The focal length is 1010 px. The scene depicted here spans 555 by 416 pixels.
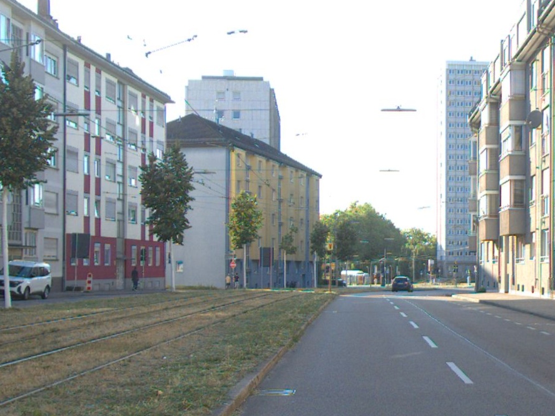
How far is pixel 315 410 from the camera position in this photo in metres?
10.8

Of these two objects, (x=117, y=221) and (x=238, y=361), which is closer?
(x=238, y=361)

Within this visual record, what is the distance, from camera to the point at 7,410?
10.4 m

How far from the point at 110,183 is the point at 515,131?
1373 inches

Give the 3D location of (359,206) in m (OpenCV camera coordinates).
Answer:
(5.98, -0.11, 73.76)

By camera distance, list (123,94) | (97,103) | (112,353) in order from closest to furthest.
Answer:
(112,353), (97,103), (123,94)

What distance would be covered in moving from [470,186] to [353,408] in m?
68.3

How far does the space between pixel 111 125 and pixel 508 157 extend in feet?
115

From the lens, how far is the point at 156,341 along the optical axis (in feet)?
66.3

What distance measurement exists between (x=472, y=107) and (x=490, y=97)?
11.6 meters

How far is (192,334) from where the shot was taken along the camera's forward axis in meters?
22.0

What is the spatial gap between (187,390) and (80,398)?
3.98 feet

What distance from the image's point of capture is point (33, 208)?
61.7m

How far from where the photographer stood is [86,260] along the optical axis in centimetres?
7243

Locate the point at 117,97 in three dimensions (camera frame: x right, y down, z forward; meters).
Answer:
(-11.90, -7.86, 78.61)

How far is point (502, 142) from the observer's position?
55140 millimetres

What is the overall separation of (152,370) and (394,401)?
432cm

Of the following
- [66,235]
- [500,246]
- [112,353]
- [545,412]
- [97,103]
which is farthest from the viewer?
[97,103]

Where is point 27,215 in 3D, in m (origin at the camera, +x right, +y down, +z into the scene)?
(-14.51, 0.47, 61.42)

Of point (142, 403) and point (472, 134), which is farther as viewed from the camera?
point (472, 134)

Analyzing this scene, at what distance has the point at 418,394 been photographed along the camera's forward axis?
11835 mm

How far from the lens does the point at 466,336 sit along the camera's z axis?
2133 centimetres

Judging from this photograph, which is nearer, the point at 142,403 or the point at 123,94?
the point at 142,403
